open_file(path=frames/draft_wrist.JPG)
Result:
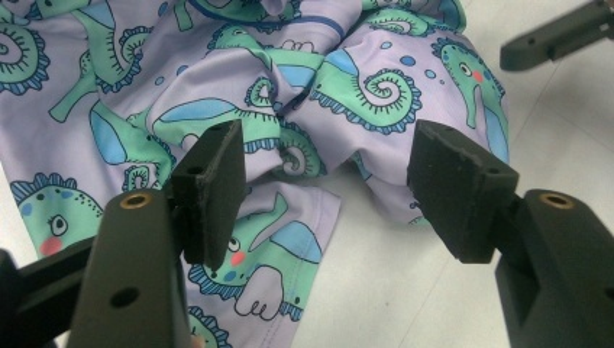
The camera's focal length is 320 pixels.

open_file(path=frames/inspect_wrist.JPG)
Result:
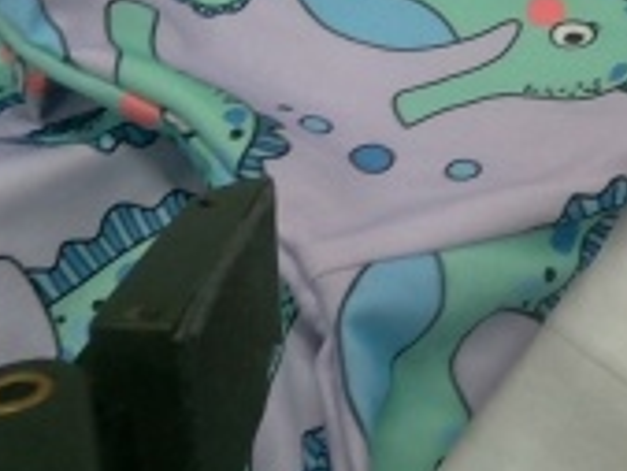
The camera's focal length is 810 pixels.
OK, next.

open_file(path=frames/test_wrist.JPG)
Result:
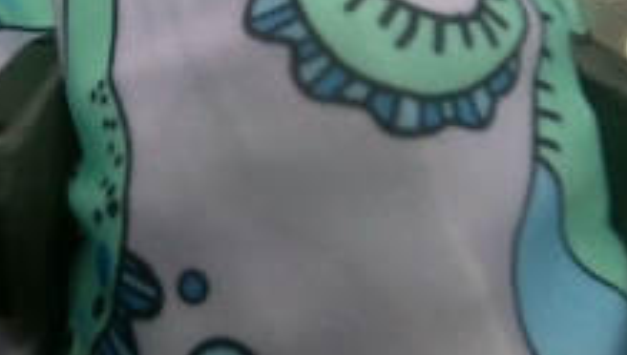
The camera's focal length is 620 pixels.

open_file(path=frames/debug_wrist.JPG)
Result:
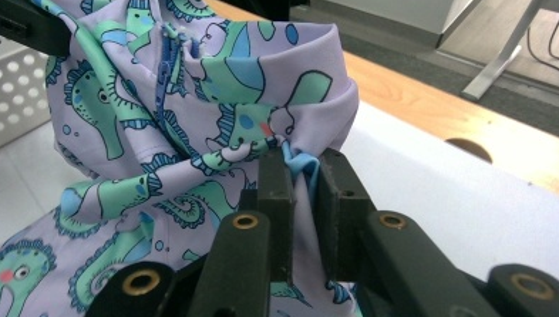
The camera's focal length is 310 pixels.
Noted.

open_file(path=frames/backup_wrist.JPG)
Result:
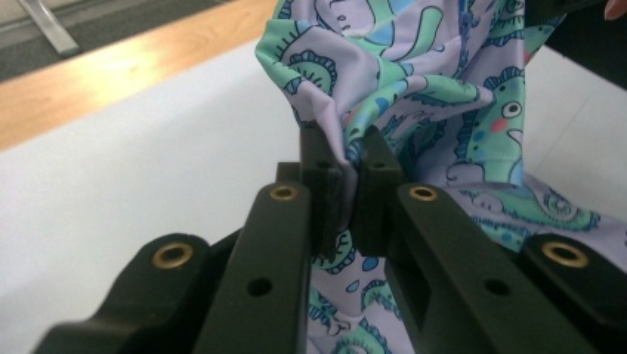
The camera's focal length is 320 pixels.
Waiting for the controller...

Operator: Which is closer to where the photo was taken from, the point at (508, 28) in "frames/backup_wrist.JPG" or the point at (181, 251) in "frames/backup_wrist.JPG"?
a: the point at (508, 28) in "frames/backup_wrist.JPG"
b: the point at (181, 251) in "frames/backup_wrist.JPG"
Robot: b
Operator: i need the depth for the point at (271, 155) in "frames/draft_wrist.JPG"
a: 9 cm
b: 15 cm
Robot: b
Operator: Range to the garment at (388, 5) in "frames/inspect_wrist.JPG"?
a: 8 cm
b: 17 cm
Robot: b
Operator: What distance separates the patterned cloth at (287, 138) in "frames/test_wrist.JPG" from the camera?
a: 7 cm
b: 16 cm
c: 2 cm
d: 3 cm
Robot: a
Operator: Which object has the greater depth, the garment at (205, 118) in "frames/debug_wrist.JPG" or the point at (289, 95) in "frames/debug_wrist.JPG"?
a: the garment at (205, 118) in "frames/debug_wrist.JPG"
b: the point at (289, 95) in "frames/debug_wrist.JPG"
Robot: a
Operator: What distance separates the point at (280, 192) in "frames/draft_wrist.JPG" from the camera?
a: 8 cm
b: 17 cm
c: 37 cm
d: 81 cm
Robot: b
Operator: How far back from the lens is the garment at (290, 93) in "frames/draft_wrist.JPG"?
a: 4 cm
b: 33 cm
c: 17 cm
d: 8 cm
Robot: c
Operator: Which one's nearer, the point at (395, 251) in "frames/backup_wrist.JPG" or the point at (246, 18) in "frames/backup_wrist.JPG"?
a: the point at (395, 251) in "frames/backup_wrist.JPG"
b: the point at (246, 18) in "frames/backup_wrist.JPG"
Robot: a
